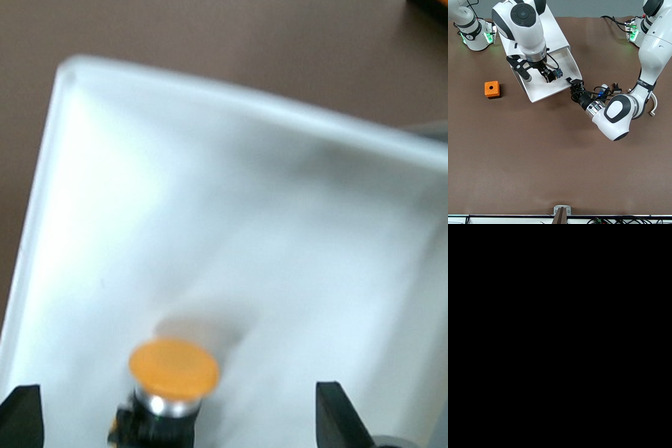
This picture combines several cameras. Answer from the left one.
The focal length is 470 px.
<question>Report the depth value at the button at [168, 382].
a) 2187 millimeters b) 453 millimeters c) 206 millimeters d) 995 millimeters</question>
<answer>c</answer>
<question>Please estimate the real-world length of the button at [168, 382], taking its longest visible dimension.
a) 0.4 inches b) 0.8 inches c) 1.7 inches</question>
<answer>c</answer>
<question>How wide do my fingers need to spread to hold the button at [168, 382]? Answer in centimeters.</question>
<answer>3.0 centimeters.</answer>
